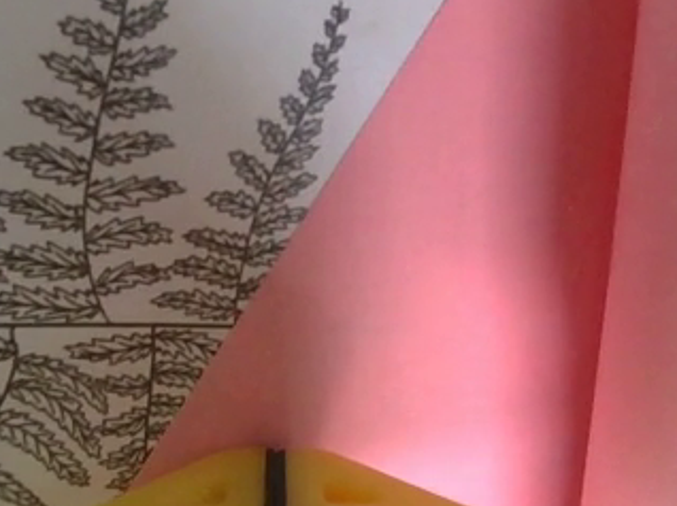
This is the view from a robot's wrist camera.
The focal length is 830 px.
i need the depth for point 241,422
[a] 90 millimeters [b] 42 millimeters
a
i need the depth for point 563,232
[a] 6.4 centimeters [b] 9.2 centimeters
b
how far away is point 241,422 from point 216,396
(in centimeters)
0.5 centimeters
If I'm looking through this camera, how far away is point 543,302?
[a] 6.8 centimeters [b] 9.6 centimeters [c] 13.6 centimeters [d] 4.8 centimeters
b
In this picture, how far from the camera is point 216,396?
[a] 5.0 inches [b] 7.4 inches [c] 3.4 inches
c
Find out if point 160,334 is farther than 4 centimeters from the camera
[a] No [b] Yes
b
